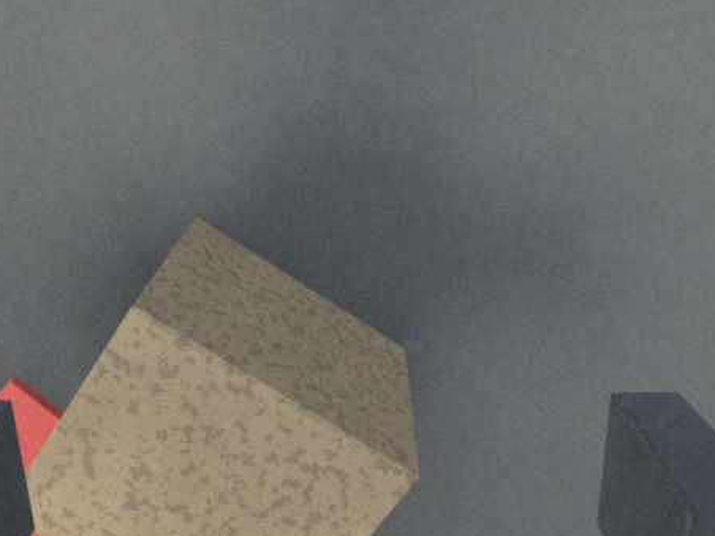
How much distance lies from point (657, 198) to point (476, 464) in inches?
3.29

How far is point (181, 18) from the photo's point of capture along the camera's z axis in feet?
0.576

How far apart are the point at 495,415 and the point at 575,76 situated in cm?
8.8

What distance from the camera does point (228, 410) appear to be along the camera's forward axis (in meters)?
0.143

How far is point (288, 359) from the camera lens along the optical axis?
15.6 centimetres

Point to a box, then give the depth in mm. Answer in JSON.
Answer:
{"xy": [230, 424], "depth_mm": 144}

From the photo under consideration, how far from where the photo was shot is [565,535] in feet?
0.725

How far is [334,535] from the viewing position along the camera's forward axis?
0.152 meters

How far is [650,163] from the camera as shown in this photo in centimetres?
18.6

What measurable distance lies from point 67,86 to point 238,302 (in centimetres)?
6.6

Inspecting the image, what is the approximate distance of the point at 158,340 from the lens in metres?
0.138

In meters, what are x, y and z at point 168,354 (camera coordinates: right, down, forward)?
(-0.033, 0.015, 0.139)

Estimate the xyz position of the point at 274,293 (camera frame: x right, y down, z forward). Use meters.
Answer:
(-0.019, 0.006, 0.180)

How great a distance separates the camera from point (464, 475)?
21.5 centimetres

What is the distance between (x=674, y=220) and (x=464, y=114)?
58 millimetres
